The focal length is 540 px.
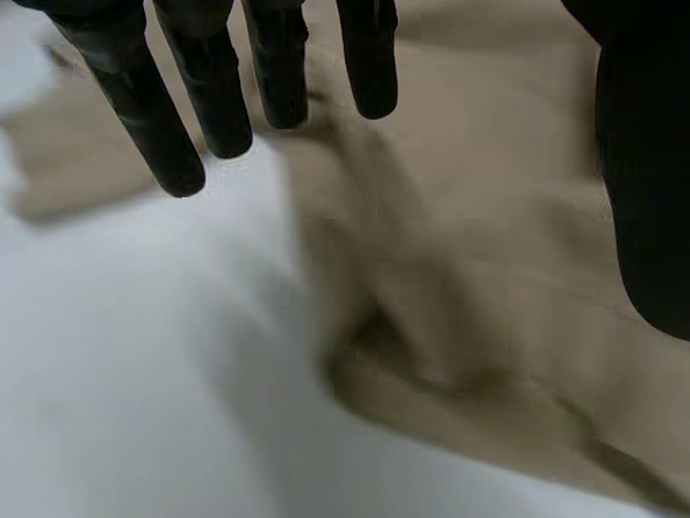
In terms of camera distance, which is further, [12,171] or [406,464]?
[12,171]

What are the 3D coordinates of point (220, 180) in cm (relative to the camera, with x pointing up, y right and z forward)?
(4.5, -7.1, 31.3)

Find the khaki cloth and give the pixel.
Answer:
(486, 229)

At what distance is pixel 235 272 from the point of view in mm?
268

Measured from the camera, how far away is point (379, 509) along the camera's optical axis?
0.187 metres

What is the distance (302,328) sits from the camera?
0.787 feet

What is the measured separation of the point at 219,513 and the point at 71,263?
169mm

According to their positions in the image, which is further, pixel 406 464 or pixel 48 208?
pixel 48 208

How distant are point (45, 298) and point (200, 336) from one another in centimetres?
9.7

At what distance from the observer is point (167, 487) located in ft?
0.685

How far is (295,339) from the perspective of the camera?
23.7 centimetres

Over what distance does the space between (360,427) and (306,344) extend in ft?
0.152

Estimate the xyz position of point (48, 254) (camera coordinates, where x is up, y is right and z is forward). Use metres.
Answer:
(0.002, -0.164, 0.306)

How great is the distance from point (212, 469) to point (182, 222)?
14.1cm

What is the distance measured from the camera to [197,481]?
0.681 feet

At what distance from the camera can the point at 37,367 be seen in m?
0.258

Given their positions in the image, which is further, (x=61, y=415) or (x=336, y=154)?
(x=336, y=154)

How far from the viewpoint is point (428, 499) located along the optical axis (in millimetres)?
185
